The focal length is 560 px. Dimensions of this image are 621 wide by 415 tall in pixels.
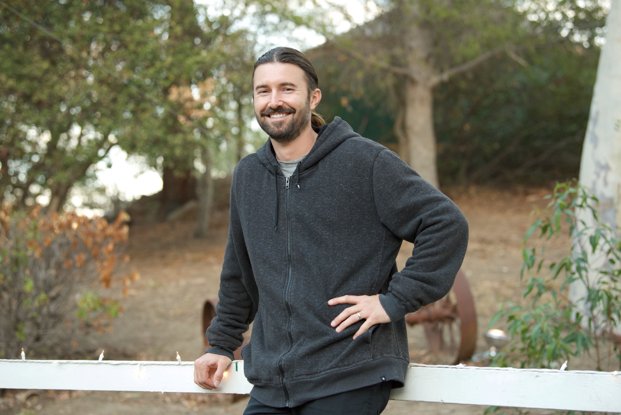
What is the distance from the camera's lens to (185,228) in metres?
15.1

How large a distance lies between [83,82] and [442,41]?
710 centimetres

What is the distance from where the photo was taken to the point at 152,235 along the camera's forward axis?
14.4 meters

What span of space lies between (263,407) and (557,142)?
50.7ft

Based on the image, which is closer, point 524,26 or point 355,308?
point 355,308

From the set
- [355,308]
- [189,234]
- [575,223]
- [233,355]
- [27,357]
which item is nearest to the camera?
[355,308]

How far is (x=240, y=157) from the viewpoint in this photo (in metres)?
14.0

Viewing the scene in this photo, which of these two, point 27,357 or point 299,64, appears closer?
point 299,64

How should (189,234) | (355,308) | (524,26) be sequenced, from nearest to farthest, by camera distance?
(355,308) → (524,26) → (189,234)

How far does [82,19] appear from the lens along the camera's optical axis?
31.4 feet

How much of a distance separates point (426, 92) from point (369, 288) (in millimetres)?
10404

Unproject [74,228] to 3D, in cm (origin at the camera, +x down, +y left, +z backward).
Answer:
(20, 228, -537)

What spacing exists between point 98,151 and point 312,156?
874 centimetres

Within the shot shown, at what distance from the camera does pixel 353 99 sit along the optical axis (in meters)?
14.4

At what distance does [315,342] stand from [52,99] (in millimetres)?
9180

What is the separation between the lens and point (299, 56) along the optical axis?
204cm

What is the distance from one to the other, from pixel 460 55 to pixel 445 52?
0.95m

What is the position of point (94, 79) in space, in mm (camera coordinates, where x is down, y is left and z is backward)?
(-2193, 3722, -9586)

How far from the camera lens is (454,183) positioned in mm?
15750

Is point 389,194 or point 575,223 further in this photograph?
point 575,223

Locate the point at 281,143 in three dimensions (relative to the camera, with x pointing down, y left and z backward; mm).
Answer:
(-236, 109, -2057)

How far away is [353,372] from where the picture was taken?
1.80m

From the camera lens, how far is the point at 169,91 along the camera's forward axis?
34.1 feet
